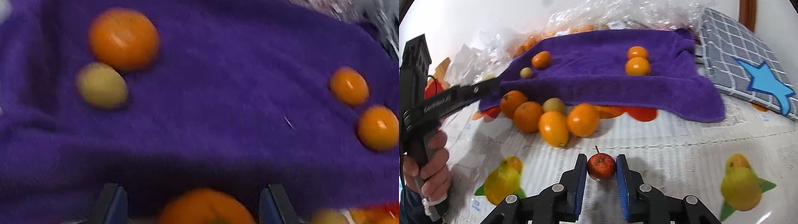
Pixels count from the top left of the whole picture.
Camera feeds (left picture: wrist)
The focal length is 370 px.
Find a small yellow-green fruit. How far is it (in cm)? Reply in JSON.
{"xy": [101, 85], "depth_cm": 18.7}
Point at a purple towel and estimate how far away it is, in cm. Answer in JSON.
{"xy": [217, 92], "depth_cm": 24.9}
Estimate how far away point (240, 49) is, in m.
0.308
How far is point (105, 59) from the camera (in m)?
0.214
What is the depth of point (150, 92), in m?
0.225
